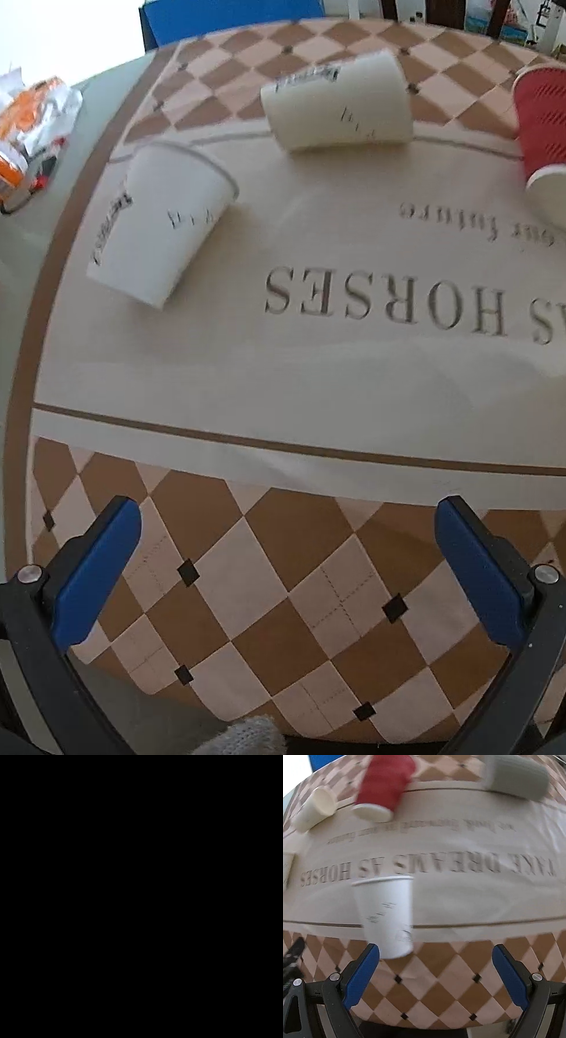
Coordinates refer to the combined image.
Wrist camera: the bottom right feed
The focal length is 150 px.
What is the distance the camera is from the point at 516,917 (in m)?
0.192

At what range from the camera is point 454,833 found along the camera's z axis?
0.678 ft

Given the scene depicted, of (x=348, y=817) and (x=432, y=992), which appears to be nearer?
(x=432, y=992)

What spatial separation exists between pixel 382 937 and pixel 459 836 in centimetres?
17.1

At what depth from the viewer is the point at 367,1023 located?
8.17 inches

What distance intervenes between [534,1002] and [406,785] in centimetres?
28.0

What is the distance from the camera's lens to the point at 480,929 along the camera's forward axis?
198mm

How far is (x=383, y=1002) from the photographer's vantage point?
0.685ft

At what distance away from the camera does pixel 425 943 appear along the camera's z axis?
8.09 inches

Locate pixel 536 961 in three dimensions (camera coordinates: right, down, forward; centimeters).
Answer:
(18.7, 10.8, 18.3)

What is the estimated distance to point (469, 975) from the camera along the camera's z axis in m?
0.196

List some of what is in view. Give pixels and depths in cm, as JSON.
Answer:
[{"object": "cup", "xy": [385, 916], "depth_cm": 15.1}]

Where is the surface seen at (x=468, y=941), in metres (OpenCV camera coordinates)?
(0.061, 0.064, 0.199)

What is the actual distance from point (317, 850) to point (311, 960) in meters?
0.226

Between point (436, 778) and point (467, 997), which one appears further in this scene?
point (436, 778)

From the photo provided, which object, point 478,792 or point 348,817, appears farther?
point 348,817

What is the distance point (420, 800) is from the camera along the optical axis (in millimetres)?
215

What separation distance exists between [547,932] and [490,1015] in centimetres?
18.1
